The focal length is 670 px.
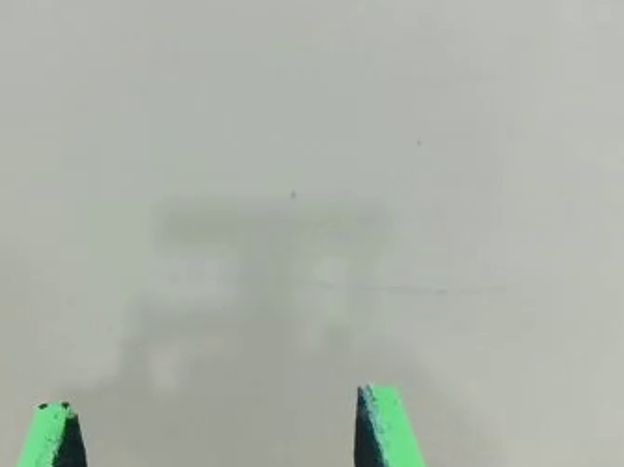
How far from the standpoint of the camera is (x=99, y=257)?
0.762 feet

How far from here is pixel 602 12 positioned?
0.271 meters

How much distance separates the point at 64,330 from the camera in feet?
0.750

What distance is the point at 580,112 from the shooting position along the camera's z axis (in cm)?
26.6

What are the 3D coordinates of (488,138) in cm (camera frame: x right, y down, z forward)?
(7.0, -3.7, 25.8)

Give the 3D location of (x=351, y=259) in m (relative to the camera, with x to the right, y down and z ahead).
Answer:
(0.014, 0.009, 0.247)

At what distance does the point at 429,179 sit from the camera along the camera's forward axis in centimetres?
25.3

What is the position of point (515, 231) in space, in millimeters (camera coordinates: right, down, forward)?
(80, -1, 258)

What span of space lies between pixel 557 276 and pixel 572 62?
89 mm

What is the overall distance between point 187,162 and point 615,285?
0.180m

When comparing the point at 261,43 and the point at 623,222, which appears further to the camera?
the point at 623,222

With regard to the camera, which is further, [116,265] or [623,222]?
[623,222]

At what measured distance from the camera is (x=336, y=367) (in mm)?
244

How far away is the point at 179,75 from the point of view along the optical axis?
24.1 cm

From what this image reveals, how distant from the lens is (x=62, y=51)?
234mm

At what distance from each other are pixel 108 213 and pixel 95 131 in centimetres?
3.1

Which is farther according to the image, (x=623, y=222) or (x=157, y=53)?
(x=623, y=222)

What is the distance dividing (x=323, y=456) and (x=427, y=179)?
11.0 centimetres

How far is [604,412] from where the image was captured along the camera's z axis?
0.261 metres

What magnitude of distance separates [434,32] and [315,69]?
0.052 meters

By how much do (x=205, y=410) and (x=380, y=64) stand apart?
145 mm
